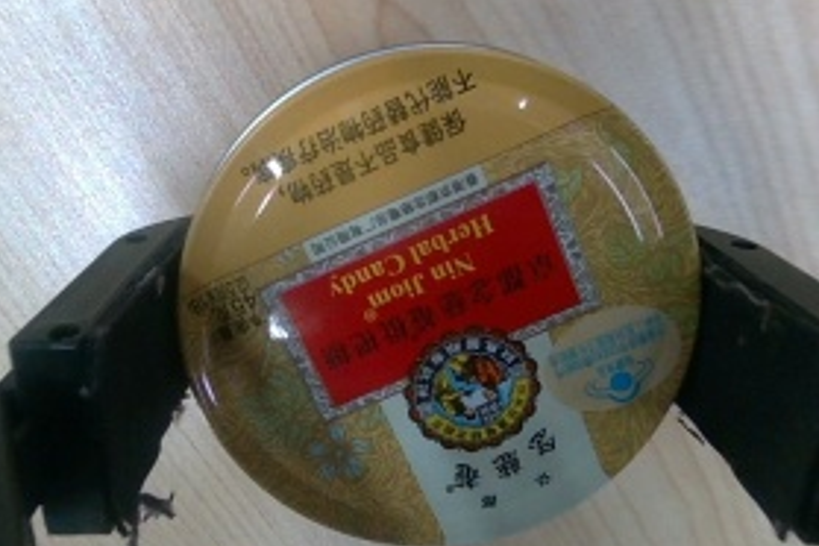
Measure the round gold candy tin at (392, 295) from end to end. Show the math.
Physical span ≈ 6.8 cm
Endpoints: (180, 295), (697, 295)
Span in pixels = 697 - 180 = 517 px
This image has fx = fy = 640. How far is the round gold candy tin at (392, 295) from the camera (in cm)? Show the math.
Distance from the camera = focal length × physical span / span in pixels = 640 × 6.8 / 517 = 8.4 cm
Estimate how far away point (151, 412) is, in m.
0.081
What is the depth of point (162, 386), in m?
0.085
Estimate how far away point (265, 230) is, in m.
0.080
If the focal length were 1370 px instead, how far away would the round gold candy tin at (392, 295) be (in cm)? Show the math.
Distance from the camera = focal length × physical span / span in pixels = 1370 × 6.8 / 517 = 18.0 cm
